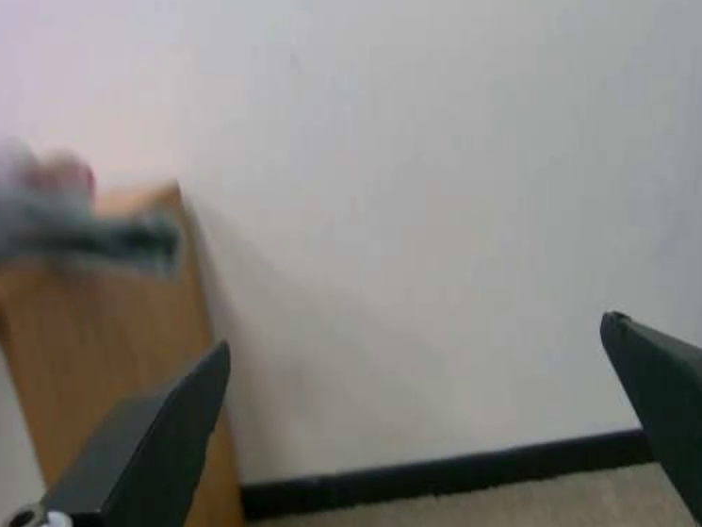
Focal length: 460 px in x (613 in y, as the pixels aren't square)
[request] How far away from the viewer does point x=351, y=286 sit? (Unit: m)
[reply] 0.686 metres
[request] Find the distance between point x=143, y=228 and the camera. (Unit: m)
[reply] 0.410 metres
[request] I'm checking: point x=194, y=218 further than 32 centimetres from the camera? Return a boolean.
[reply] true
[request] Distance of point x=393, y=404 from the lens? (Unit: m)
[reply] 0.731 metres
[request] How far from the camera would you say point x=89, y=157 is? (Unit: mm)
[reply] 661 millimetres
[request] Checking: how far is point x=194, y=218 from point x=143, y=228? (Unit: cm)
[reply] 26.8 centimetres
